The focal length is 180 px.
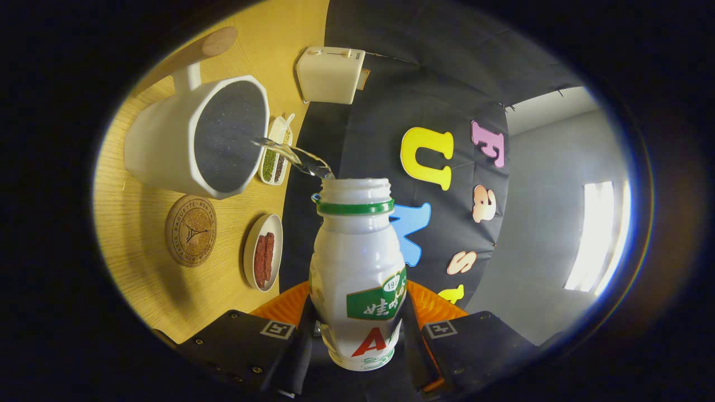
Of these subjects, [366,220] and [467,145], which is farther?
[467,145]

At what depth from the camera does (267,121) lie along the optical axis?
10.9 cm

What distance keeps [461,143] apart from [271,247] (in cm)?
113.6

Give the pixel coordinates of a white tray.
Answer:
[275, 151]

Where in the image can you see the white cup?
(195, 137)

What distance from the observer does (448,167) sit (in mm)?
915

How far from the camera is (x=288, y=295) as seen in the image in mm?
105

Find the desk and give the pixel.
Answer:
[134,240]

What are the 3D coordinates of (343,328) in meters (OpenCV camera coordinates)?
(-0.011, 0.082, 0.086)

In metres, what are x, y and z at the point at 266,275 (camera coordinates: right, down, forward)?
(-0.219, 0.175, 0.348)

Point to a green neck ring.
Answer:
(356, 209)

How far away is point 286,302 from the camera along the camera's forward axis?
0.10 m

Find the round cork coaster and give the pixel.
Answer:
[191,230]

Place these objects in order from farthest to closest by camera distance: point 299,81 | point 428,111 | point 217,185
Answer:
1. point 428,111
2. point 299,81
3. point 217,185

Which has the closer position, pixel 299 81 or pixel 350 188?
pixel 350 188

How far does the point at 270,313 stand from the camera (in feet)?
0.26

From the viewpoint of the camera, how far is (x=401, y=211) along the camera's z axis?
84.4 centimetres

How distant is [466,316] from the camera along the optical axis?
6.7 cm

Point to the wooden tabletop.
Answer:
(134,262)

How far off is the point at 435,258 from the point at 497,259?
64.5cm

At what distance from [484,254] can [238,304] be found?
130.2 centimetres

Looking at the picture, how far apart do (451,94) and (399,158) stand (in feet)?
2.53

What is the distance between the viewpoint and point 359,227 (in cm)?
8.8
